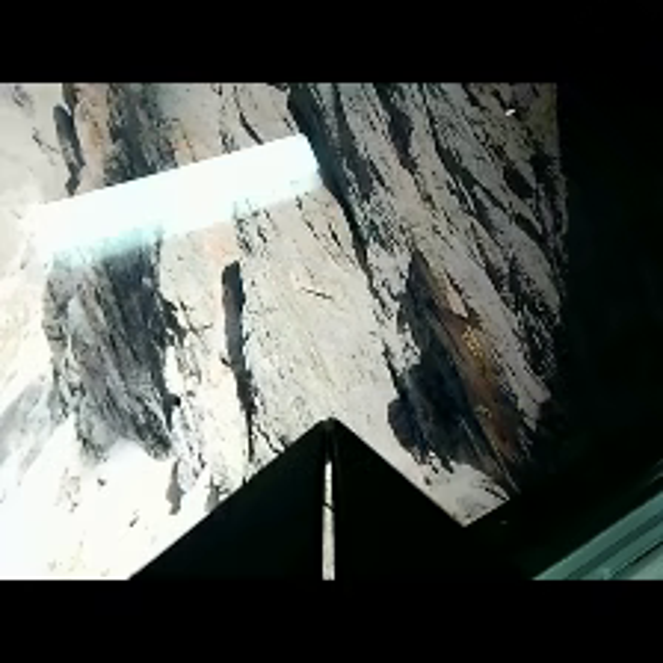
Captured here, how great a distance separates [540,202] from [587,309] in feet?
0.357

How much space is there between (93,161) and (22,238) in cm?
7.9

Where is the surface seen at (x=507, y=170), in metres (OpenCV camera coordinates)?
(0.182, -0.158, 0.655)

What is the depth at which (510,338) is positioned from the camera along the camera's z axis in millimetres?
629

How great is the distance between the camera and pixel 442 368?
0.605 meters

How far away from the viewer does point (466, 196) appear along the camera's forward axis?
63.6cm

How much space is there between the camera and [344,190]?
1.955 feet

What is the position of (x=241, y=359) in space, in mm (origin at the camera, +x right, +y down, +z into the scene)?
(-53, 14, 547)

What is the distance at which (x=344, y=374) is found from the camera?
574 millimetres

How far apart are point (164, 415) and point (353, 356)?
0.160m

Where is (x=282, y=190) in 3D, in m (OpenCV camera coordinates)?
(-0.022, -0.122, 0.578)

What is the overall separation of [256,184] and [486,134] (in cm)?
23.1

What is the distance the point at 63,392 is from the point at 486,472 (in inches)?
13.66

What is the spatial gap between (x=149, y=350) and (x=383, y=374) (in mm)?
190

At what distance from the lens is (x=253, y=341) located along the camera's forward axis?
552mm

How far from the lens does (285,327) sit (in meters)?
0.564

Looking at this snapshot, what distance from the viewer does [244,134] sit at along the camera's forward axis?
22.58 inches

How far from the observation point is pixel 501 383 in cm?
62.0
